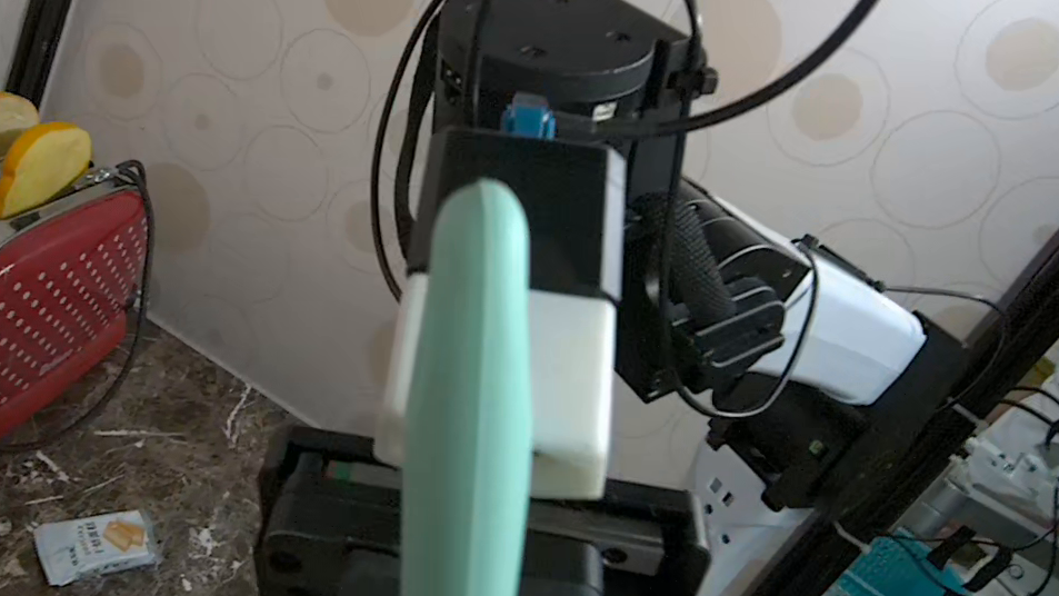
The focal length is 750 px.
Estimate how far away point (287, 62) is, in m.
0.815
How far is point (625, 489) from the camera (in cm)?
16.8
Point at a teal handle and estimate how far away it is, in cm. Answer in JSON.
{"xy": [468, 400], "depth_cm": 7.2}
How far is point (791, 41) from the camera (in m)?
0.688
